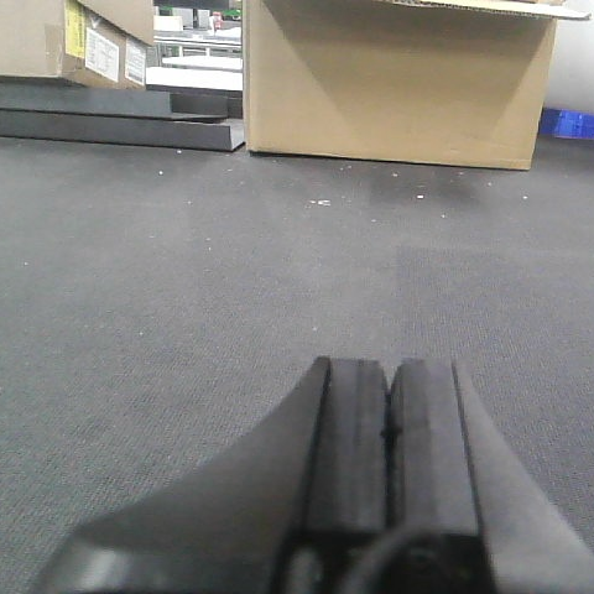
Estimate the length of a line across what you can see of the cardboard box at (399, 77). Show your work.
Real span ≈ 43.6 cm
Opposite edges: (246, 68), (544, 87)
Apparent span = √((544 − 246)² + (87 − 68)²) = 299 px
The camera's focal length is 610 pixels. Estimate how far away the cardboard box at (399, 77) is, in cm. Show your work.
Distance from the camera = focal length × real span ÷ apparent span = 610 × 43.6 ÷ 299 = 88.9 cm
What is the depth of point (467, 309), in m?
0.484
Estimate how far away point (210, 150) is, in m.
0.922
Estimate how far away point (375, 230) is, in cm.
64.0
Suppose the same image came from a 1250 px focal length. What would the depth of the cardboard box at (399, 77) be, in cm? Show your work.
Distance from the camera = focal length × real span ÷ apparent span = 1250 × 43.6 ÷ 299 = 182.3 cm
